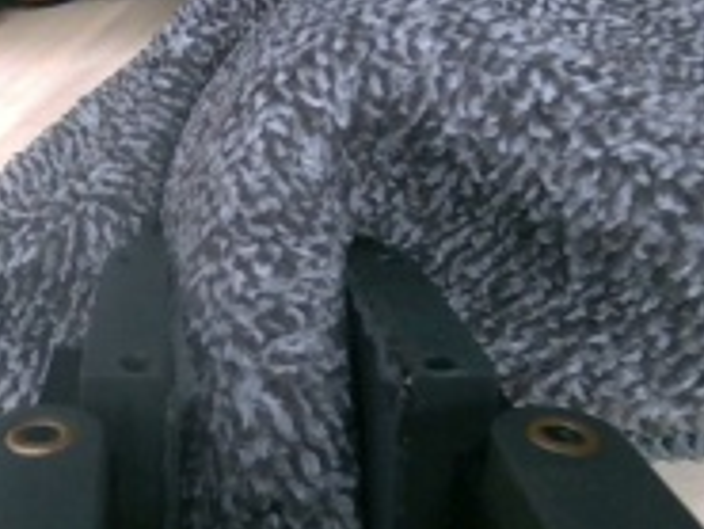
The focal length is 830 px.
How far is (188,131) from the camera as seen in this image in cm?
9.6

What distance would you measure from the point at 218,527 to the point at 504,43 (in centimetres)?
5.7

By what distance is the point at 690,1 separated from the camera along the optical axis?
0.098 m

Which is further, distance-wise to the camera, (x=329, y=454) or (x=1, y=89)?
(x=1, y=89)

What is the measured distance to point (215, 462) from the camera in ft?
0.252

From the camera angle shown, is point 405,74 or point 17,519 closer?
point 17,519

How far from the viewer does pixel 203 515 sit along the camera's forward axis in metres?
0.077

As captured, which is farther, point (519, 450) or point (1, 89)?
point (1, 89)

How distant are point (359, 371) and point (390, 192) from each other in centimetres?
2.2

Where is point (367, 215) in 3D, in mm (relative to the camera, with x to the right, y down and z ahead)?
(1, -5, 93)

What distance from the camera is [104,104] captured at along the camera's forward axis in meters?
0.107

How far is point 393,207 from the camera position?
9.3 cm

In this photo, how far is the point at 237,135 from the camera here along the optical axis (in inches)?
3.42

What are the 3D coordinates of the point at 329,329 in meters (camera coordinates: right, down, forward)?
(-0.002, 0.006, 0.082)

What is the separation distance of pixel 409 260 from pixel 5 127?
0.262ft

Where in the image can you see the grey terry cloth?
[587, 142]

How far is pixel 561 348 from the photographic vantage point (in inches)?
3.72
